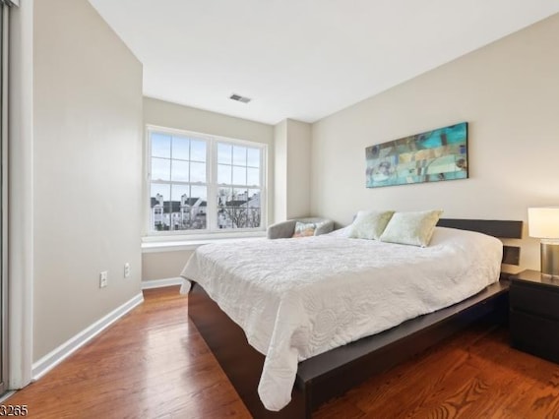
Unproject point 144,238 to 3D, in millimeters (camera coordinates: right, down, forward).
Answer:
(-1875, 403, 3780)

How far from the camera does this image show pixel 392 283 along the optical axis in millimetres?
1449

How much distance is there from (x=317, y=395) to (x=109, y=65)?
2.97 meters

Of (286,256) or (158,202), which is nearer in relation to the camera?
(286,256)

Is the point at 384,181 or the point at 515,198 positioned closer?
the point at 515,198

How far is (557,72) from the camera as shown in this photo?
2024 millimetres

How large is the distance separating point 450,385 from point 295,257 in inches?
46.1

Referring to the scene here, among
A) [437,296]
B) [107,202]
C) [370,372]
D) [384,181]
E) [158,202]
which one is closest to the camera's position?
[370,372]

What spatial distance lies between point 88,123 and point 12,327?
148 cm

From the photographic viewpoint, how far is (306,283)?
1230mm

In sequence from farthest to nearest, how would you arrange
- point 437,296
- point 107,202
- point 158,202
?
point 158,202 > point 107,202 > point 437,296

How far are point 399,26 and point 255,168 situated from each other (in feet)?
10.0

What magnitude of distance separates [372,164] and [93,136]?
9.97 feet

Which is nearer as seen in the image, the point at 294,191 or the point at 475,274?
the point at 475,274

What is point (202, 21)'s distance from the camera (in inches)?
87.9

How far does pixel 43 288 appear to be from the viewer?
1.77 m

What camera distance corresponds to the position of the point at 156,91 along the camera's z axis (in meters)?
3.60

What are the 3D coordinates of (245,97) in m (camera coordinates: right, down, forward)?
(-0.46, -1.55, 3.71)

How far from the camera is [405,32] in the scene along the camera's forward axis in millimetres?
2287

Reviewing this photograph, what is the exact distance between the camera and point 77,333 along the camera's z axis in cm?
204

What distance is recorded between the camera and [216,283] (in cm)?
185

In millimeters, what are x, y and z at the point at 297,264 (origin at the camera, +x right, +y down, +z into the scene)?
(113, 332, 1617)

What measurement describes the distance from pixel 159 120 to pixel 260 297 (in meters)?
3.46
